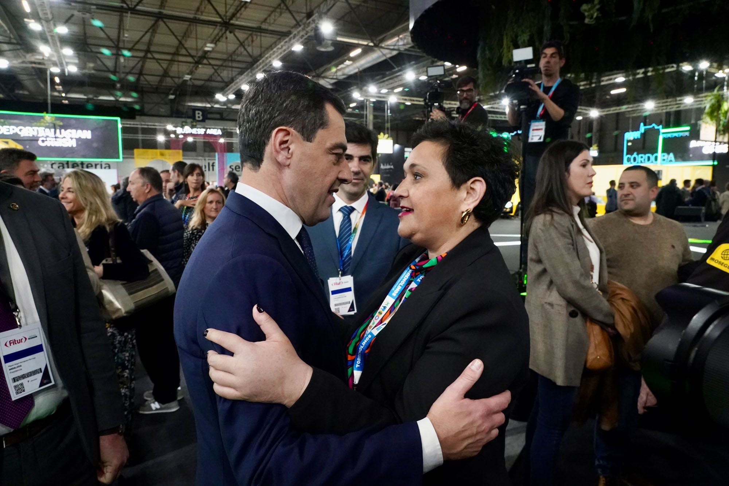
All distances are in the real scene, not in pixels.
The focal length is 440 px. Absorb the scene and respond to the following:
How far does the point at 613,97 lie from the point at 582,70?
6.92 ft

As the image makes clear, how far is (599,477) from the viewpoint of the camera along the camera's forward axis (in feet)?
7.77

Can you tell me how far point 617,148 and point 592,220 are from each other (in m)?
15.5

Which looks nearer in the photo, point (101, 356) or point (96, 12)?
point (101, 356)

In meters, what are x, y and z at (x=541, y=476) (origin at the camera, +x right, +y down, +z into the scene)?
(0.81, 1.07, 2.02)

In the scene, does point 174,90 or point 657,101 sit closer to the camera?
point 657,101

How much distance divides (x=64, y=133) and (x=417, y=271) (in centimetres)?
1319

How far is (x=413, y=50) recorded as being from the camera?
12.2 metres

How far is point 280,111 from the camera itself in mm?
1026

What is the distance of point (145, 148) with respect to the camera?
801 inches

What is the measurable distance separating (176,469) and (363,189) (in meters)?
2.03

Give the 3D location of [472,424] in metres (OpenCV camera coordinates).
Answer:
(0.23, 0.38, 0.93)

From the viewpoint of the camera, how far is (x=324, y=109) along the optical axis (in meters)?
1.07

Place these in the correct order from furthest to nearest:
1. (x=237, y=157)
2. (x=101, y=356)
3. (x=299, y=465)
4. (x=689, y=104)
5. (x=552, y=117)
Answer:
(x=237, y=157) > (x=689, y=104) > (x=552, y=117) > (x=101, y=356) > (x=299, y=465)

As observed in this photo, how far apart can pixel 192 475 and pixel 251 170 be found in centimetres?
230

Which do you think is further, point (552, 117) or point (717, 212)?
point (717, 212)

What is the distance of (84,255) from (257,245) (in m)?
1.48

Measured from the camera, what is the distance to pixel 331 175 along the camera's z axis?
3.68ft

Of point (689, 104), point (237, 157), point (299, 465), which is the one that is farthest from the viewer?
point (237, 157)

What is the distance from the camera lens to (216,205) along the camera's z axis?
12.7 feet

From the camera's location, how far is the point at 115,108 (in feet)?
40.8

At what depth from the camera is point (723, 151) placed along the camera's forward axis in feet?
41.5

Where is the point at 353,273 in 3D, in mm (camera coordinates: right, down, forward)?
(-54, 153, 2205)
